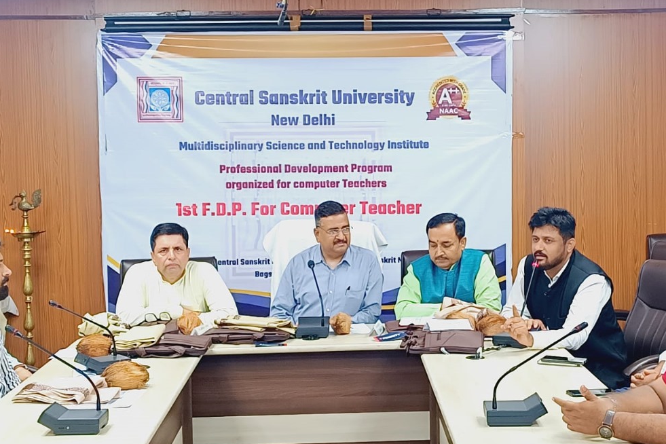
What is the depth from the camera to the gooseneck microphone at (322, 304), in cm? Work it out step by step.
Edges: (310, 260), (324, 318)
Real size across the view ≈ 32.7 cm
Apparent size = √((324 − 310)² + (318 − 260)²) = 60 px
Focal length ≈ 830 px
Depth = focal length × real size / apparent size = 830 × 32.7 / 60 = 452.4 cm
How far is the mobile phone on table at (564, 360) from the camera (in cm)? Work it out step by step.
Edges: (539, 359), (585, 362)
Real size across the view ≈ 17.9 cm
Apparent size = √((585 − 539)² + (362 − 359)²) = 46 px
Depth = focal length × real size / apparent size = 830 × 17.9 / 46 = 323.0 cm
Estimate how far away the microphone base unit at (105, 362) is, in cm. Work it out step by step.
Edges: (75, 357), (130, 359)
Real size across the view ≈ 21.1 cm
Apparent size = √((130 − 75)² + (359 − 357)²) = 55 px
Depth = focal length × real size / apparent size = 830 × 21.1 / 55 = 318.4 cm
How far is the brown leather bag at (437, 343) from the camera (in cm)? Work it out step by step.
Edges: (401, 342), (483, 342)
Real size across the view ≈ 33.9 cm
Apparent size = 483 − 401 = 82 px
Depth = focal length × real size / apparent size = 830 × 33.9 / 82 = 343.1 cm
